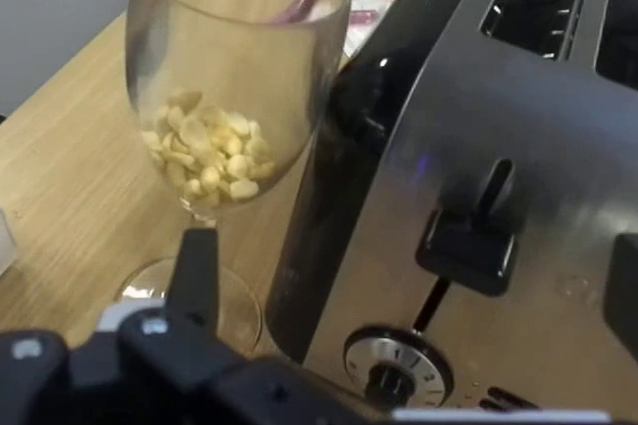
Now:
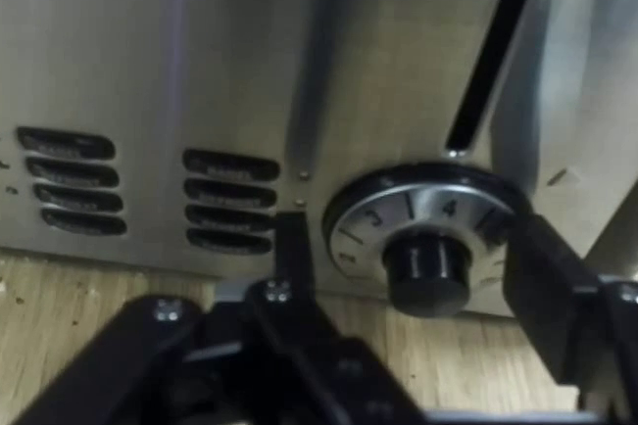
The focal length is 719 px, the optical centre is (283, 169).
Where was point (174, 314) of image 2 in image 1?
on the gripper
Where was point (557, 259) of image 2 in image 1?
on the gripper
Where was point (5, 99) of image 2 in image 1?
[497, 375]
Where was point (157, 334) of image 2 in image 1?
on the gripper
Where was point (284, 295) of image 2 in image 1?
on the gripper
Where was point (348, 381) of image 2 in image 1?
on the gripper
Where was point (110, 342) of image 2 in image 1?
on the gripper
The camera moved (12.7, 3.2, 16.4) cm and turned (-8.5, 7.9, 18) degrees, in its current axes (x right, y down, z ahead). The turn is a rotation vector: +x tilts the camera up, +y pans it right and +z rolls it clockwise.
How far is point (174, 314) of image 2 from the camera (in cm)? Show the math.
Same point in image 1: it moves with the camera, so can't triangulate
Depth ≈ 11.6 cm
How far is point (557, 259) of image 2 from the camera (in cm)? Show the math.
Same point in image 1: it moves with the camera, so can't triangulate
Depth ≈ 14.2 cm
